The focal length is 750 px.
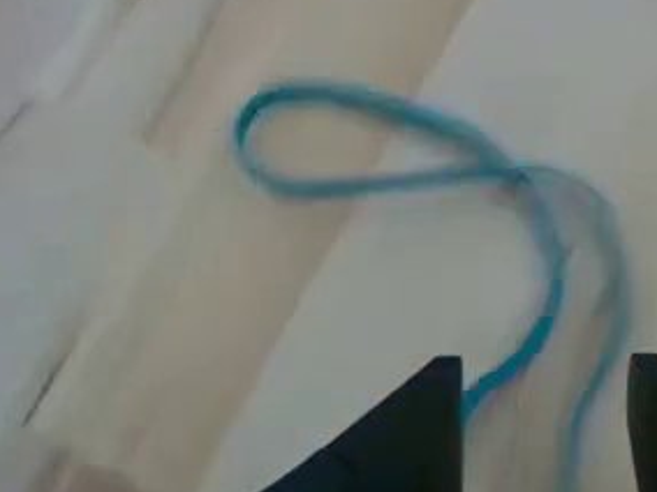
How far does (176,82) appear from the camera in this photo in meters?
0.186

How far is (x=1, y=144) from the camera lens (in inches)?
7.60

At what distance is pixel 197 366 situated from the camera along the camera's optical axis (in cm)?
15.7

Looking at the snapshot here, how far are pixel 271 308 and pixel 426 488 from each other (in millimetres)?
88

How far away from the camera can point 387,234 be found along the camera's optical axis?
15.5cm

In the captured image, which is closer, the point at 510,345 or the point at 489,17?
the point at 510,345

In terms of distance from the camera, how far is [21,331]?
0.172 metres

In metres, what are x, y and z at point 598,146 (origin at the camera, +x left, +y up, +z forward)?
(-0.056, 0.021, 0.149)

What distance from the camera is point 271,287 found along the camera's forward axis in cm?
15.9

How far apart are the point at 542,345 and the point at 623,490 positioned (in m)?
0.030

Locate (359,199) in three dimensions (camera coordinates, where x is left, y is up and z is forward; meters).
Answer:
(-0.007, 0.010, 0.160)

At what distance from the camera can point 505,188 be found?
0.152 meters

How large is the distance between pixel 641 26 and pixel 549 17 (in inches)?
0.82

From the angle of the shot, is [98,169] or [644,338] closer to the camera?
[644,338]

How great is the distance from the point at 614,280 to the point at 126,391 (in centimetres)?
9.9

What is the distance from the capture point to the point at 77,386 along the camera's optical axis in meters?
0.163

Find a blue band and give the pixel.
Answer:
(431,183)

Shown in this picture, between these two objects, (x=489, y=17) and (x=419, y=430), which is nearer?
(x=419, y=430)
